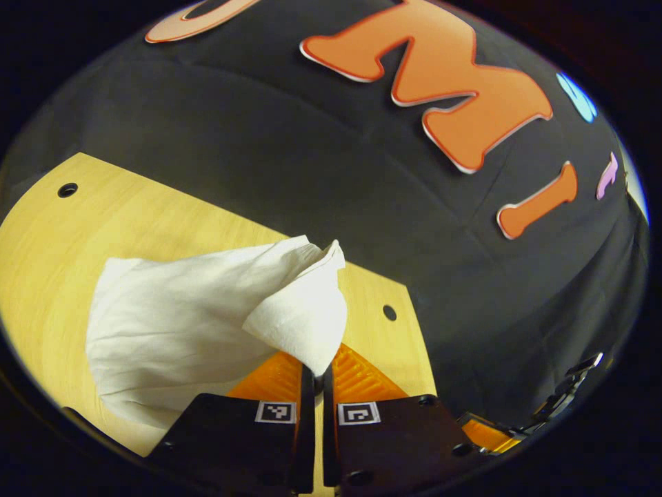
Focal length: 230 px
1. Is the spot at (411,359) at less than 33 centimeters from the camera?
no
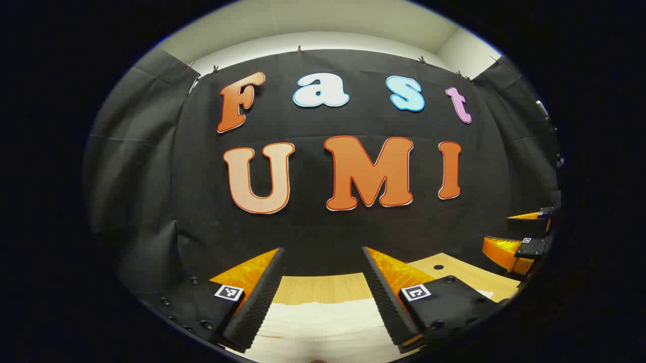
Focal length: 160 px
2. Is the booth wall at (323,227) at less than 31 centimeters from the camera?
no
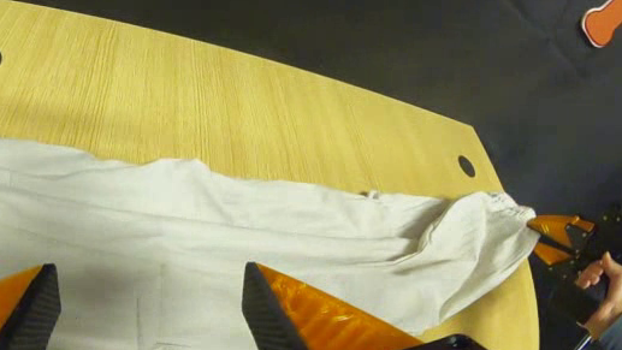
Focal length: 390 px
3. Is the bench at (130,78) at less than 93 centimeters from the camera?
yes
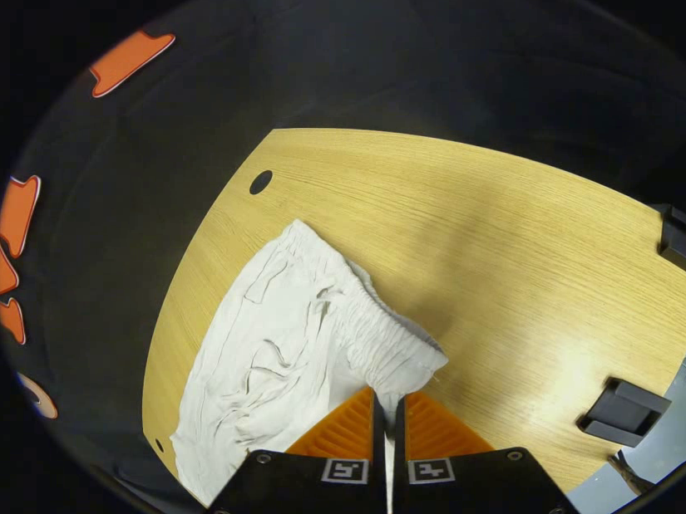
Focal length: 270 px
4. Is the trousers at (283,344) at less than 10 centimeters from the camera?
no
